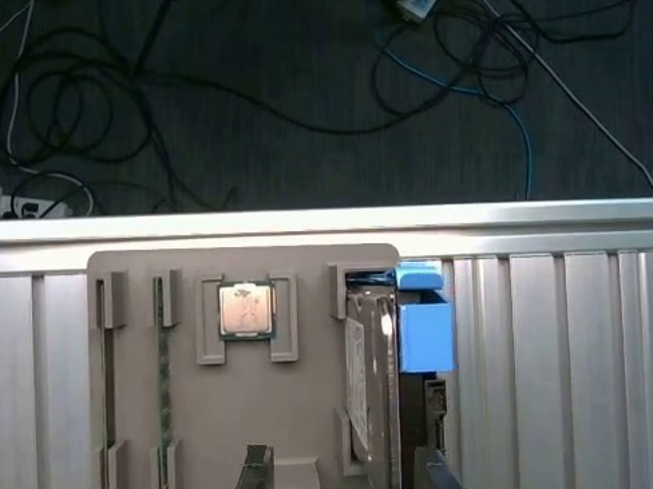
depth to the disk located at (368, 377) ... 242 mm.
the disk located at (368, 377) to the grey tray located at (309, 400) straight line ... 112 mm.
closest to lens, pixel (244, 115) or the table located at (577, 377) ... The table located at (577, 377).
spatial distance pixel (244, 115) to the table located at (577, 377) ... 953 mm.
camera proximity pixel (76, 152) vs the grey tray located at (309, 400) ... The grey tray located at (309, 400).
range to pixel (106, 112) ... 1152 mm.
